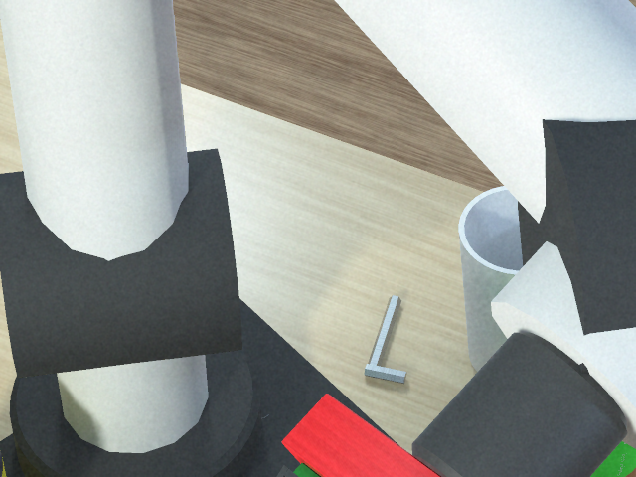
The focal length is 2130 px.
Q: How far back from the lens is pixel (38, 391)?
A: The camera is separated from pixel (38, 391) by 1161 mm.
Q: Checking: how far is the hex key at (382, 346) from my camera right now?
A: From the viewpoint of this photo, the hex key at (382, 346) is 1216 mm away.
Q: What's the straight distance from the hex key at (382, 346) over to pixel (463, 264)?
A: The distance from the hex key at (382, 346) to pixel (463, 264) is 92 mm.
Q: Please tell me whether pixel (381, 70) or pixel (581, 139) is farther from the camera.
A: Ranking pixel (381, 70) and pixel (581, 139) by depth, the farther comes out as pixel (381, 70).
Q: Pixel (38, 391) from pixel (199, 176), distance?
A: The Euclidean distance from pixel (38, 391) to pixel (199, 176) measures 186 mm.
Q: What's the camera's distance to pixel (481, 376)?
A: Pixel (481, 376) lies at roughly 746 mm from the camera.
